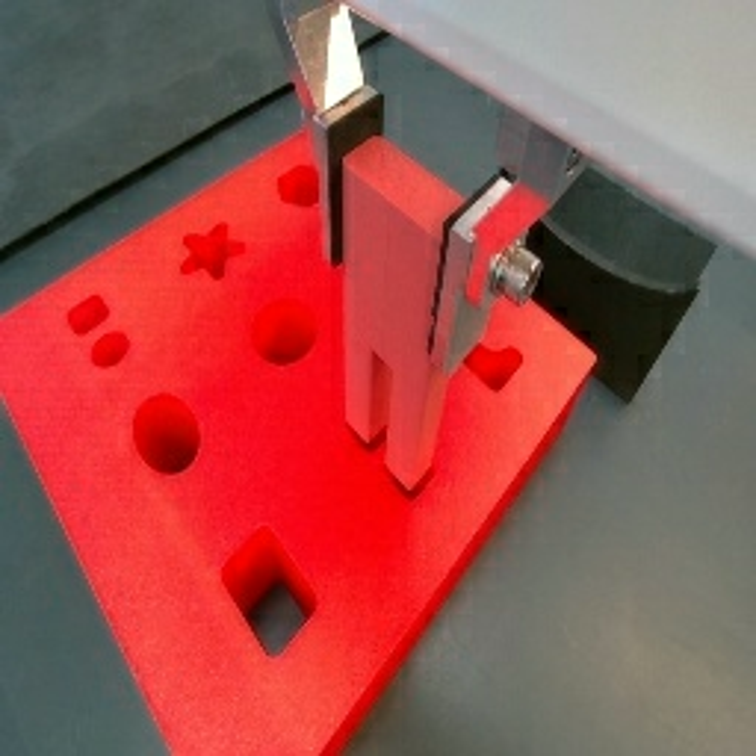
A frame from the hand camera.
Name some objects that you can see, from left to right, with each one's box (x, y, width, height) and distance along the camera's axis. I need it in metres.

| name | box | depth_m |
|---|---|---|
| red board with holes | [0, 136, 594, 620] | 0.207 |
| black curved block | [529, 171, 186, 231] | 0.256 |

